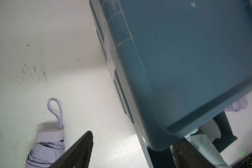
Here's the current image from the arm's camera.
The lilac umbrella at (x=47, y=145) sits 25.0 centimetres from the gripper's fingertips.
